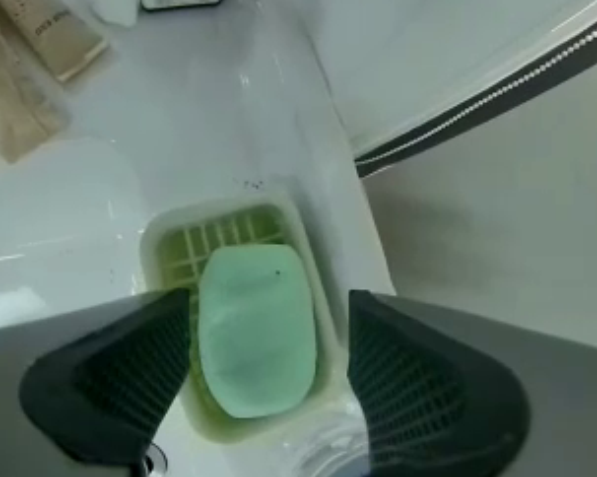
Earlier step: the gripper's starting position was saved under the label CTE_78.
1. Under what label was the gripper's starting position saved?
The starting position was saved under the label CTE_78.
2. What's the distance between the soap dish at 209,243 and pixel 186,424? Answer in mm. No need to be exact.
133 millimetres
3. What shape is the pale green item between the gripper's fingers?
It is a rounded rectangle, close to an oval.
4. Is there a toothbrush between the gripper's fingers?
No, there isn't.
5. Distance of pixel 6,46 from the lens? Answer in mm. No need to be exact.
115 millimetres
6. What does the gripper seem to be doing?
It seems to be picking up a bar of soap from its dish or putting it there.
